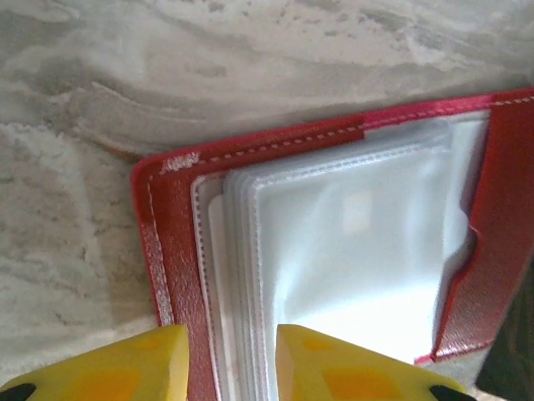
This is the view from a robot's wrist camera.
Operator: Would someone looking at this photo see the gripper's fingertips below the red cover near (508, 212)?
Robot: yes
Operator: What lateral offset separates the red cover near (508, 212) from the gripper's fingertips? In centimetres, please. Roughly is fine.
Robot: right: 9 centimeters
